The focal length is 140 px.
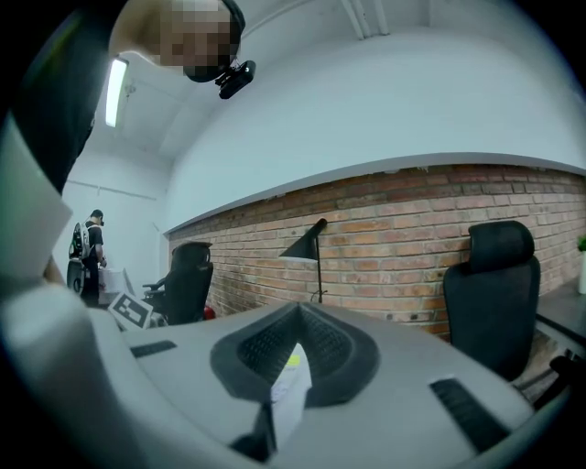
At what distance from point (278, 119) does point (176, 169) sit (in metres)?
2.827

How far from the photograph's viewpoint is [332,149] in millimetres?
550

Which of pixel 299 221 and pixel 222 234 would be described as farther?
pixel 222 234

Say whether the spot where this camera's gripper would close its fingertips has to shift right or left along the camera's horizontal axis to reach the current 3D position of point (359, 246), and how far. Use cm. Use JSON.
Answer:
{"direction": "right", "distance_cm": 29.2}

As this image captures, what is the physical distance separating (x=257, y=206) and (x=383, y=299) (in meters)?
0.912

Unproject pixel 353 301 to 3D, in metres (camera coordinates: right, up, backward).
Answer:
(0.266, -0.318, -0.575)

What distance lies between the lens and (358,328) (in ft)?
0.216

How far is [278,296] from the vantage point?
78.0 cm

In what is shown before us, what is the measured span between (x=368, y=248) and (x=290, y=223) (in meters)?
0.433

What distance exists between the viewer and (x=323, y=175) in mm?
587

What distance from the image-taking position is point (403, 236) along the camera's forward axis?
502mm

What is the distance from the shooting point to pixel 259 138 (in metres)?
0.820

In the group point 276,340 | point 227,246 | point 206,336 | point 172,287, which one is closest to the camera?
point 206,336

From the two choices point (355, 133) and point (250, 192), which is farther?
point (250, 192)

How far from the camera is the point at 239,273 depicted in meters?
0.972

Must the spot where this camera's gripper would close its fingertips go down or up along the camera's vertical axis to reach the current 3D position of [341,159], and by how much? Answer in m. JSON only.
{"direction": "up", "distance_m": 0.361}

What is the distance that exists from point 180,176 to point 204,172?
1.173 m

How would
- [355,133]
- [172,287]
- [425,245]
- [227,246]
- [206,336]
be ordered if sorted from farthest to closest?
[227,246] → [172,287] → [355,133] → [425,245] → [206,336]

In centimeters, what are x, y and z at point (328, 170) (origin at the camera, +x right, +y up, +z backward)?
(13.6, 26.6, -55.4)

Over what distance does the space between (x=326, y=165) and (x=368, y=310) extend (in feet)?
2.205

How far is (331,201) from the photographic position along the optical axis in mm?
679

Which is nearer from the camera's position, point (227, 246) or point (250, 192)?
point (250, 192)

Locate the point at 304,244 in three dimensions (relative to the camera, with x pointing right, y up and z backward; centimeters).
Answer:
(3.0, -4.1, -51.1)

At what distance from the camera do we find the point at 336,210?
663 mm

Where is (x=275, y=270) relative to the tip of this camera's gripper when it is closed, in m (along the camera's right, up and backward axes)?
(-0.120, -0.173, -0.703)

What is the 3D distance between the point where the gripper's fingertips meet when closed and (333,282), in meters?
0.589

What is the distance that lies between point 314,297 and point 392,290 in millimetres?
371
